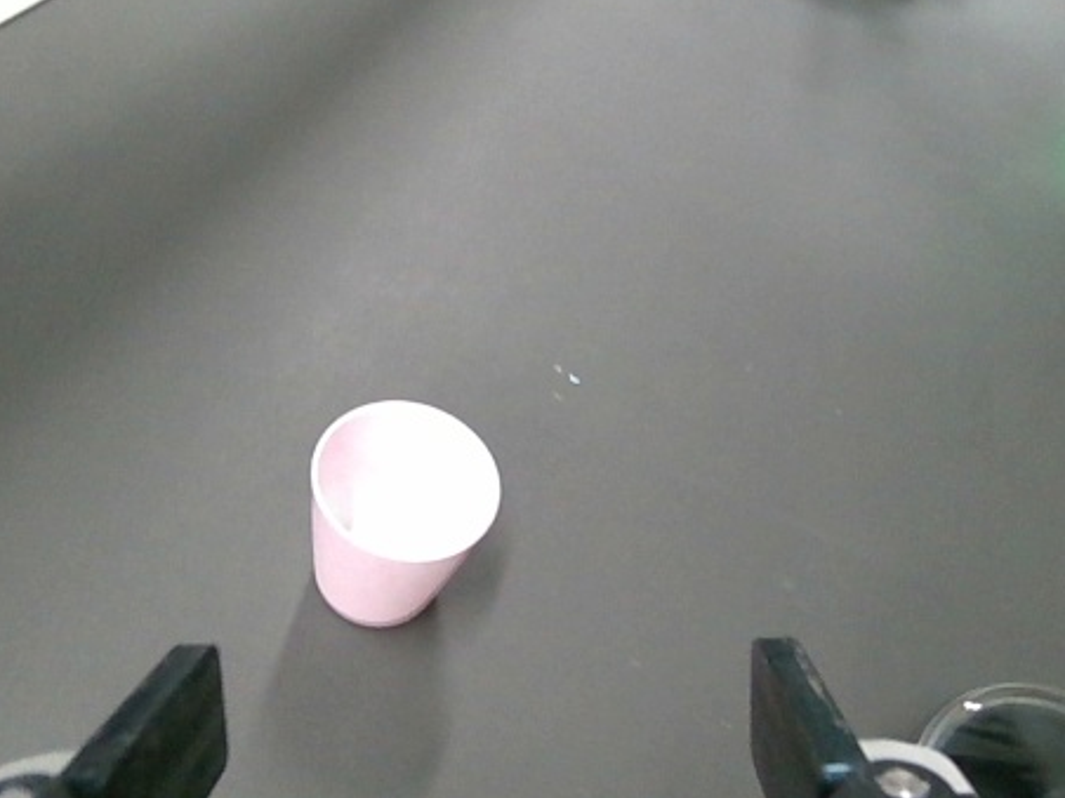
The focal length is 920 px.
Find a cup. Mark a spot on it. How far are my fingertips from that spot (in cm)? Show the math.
Where the fingertips would meet: at (492, 703), depth ≈ 16.4 cm
Cup: at (404, 516), depth ≈ 41.4 cm
Forward = object depth - fingertip depth = 41.4 - 16.4 = 25.0 cm
Right of the fingertips ≈ -5.6 cm
Down from the fingertips ≈ 1.0 cm
Total distance = √(forward² + right² + down²) = √(25.0² + (-5.6)² + 1.0²) = 25.6 cm
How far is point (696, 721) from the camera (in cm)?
42.8
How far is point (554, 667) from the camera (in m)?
0.425
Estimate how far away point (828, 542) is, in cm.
52.5
